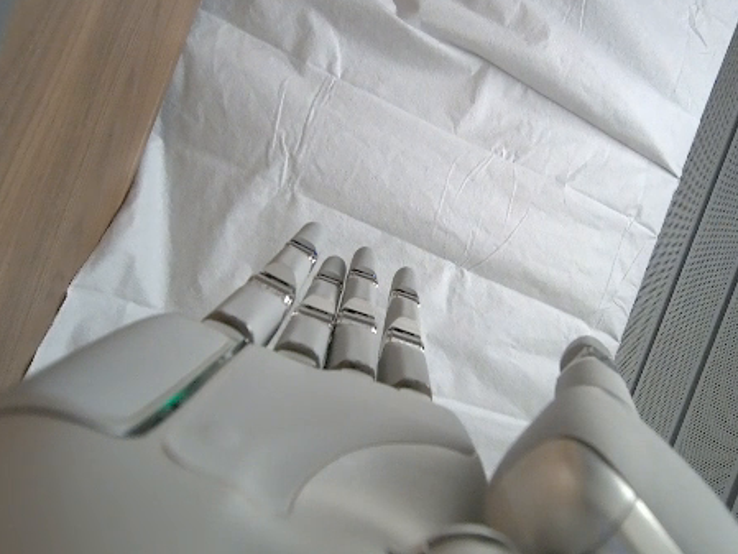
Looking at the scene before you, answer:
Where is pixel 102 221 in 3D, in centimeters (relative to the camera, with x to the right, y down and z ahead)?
(-33.3, -6.5, 50.4)

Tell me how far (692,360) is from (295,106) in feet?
4.696

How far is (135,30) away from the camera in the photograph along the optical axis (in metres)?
0.425

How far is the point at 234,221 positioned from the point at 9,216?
0.233m

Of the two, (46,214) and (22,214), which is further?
(46,214)

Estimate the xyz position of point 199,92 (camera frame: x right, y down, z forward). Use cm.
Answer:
(-23.3, -23.8, 54.6)

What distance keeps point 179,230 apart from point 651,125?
2.705 feet

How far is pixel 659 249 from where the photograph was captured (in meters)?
1.306

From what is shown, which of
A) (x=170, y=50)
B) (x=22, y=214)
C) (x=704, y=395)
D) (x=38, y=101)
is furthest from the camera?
(x=704, y=395)

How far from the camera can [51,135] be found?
0.370 meters

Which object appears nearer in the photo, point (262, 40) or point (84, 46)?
point (84, 46)

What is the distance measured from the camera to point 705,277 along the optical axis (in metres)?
1.177

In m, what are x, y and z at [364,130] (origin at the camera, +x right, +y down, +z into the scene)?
(-0.004, -0.211, 0.576)

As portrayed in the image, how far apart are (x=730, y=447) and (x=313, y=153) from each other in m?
1.365

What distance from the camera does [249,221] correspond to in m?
0.559

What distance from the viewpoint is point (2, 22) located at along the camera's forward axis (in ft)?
0.944

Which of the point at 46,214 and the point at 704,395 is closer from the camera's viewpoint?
the point at 46,214

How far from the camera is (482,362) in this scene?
634mm

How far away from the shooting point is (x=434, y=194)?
0.592 m

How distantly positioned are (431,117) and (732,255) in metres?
1.267

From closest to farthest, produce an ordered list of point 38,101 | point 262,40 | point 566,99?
point 38,101 < point 262,40 < point 566,99

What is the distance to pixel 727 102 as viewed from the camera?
4.253 ft

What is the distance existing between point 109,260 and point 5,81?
9.64 inches
